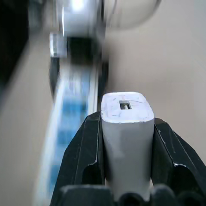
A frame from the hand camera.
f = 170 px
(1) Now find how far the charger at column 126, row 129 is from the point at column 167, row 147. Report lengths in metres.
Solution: 0.017
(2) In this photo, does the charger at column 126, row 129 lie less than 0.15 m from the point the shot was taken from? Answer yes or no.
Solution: Yes
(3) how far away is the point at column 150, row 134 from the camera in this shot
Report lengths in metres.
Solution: 0.070
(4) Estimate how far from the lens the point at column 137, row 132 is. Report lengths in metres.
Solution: 0.067
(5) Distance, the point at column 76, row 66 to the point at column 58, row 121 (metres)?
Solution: 0.084
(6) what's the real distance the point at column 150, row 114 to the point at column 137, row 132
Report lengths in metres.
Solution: 0.010
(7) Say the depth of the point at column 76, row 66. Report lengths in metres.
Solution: 0.239
